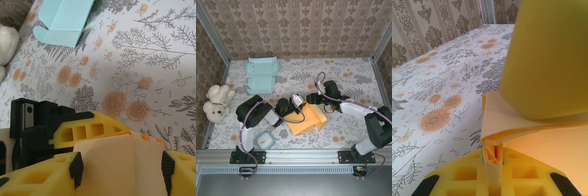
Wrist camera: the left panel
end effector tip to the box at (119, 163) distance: 0.3 cm.
